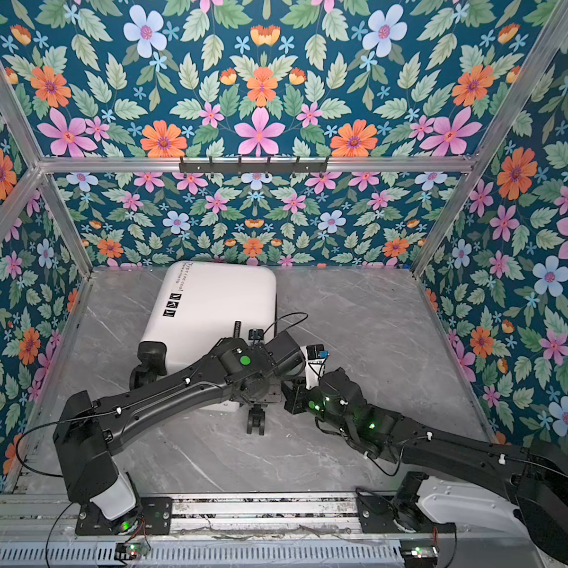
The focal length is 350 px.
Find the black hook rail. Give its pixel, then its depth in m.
(211, 168), 0.935 m
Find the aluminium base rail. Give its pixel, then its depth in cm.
(290, 517), 75.9 cm
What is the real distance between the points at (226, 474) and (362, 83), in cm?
96.2
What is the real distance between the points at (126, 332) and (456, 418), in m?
0.940
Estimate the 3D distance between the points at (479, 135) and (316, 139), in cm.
42.3
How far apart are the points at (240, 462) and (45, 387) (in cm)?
60.0
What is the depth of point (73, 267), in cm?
120.0
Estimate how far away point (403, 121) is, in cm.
87.1
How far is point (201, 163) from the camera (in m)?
0.934
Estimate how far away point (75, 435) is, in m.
0.465
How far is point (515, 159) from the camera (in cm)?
84.1
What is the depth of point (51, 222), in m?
1.054
